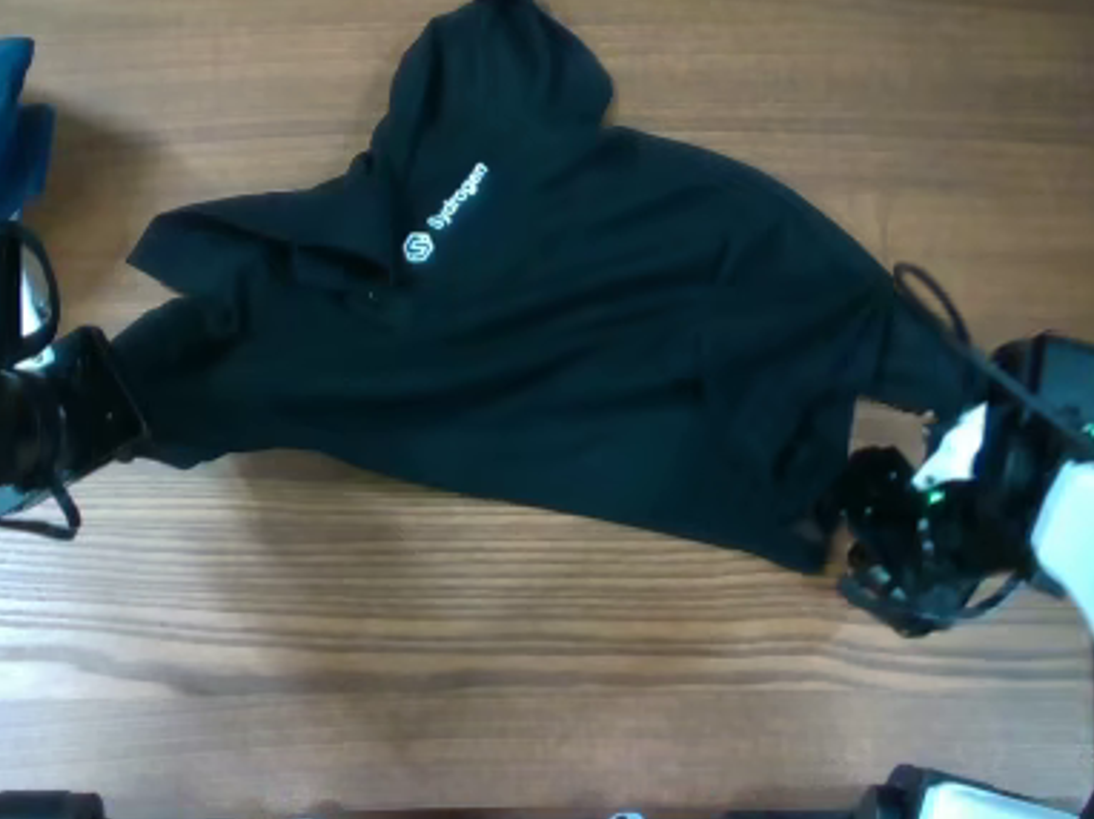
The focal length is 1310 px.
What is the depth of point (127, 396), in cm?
67.7
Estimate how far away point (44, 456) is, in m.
0.64
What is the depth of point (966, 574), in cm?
75.3
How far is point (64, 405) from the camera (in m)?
0.66
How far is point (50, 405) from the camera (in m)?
0.64
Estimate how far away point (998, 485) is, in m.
0.66
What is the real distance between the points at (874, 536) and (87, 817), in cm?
47.9
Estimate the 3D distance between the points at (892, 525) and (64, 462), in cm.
48.1
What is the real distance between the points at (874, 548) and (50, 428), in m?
0.48
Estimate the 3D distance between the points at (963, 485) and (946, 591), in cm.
7.7
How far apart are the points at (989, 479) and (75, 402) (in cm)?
47.0
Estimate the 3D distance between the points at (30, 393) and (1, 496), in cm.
8.9
